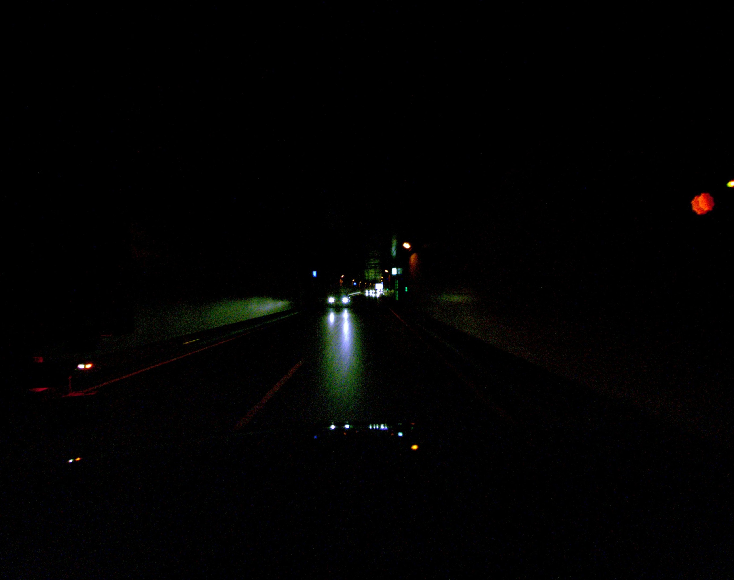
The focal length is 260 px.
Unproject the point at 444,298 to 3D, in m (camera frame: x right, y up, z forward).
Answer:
(2.81, -0.21, 9.60)

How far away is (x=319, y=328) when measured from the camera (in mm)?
11496

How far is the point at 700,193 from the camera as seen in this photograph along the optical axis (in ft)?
6.78

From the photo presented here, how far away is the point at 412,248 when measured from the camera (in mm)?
16377

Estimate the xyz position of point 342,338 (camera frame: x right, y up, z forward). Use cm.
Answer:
(-90, -159, 901)

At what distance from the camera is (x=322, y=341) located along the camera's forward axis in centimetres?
863

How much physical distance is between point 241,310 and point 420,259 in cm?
927

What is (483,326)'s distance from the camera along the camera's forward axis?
6165 millimetres

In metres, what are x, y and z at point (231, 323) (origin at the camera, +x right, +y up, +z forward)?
(-5.97, -1.33, 11.24)

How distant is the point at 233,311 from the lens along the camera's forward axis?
11.4 m

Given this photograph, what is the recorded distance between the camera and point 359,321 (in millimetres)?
13704

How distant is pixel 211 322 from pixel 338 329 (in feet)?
16.0

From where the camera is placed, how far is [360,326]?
1176 centimetres

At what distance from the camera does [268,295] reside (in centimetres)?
1535
